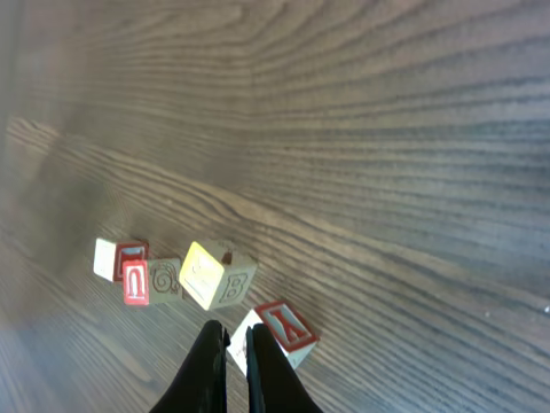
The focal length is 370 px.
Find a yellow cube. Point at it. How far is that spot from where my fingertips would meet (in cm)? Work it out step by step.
Where the fingertips would meet: pixel (245, 341), depth: about 9.5 cm
Yellow cube: pixel (218, 269), depth: about 20.7 cm
Ahead = object depth - fingertip depth = 20.7 - 9.5 = 11.2 cm
Right of the fingertips: about -1.5 cm
Down from the fingertips: about 0.1 cm
Total distance = sqrt(ahead^2 + right^2 + down^2) = sqrt(11.2^2 + (-1.5)^2 + 0.1^2) = 11.3 cm
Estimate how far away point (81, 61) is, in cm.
40.3
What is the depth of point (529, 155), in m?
0.14
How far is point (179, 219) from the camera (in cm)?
27.8
